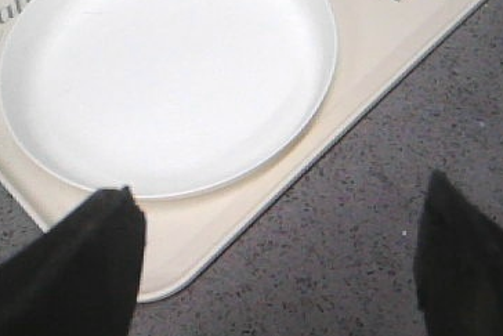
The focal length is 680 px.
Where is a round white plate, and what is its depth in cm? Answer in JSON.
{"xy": [173, 58], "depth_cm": 38.5}
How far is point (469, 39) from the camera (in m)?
0.384
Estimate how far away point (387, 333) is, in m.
0.295
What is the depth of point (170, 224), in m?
0.329
